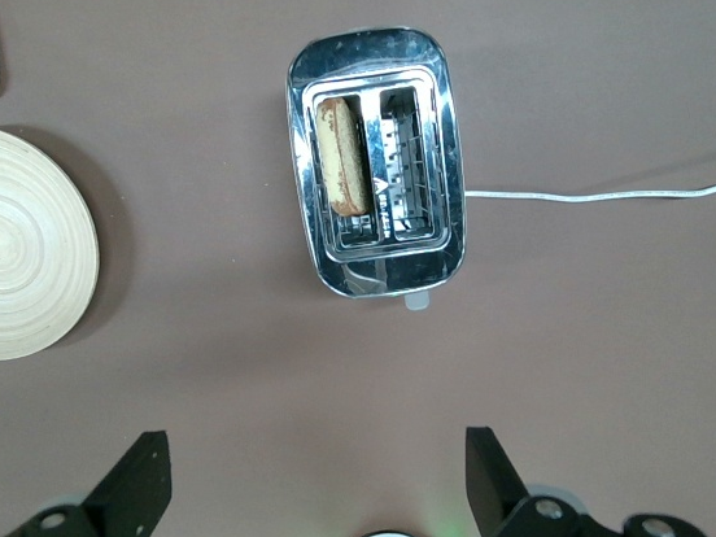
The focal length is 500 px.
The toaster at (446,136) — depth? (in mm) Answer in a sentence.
That's 462 millimeters.
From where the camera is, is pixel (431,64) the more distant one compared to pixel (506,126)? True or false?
False.
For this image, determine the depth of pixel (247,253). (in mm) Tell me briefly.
Roughly 668 millimeters from the viewpoint.
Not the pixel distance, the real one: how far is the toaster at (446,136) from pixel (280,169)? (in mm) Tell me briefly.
~259 millimeters
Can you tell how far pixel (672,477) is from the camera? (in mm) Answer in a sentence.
It's roughly 728 millimeters from the lens.
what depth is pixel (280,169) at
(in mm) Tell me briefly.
Roughly 646 millimeters from the viewpoint.
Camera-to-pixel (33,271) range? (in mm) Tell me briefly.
Close to 656 millimeters.
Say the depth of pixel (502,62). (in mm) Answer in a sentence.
It's roughly 619 millimeters from the lens.
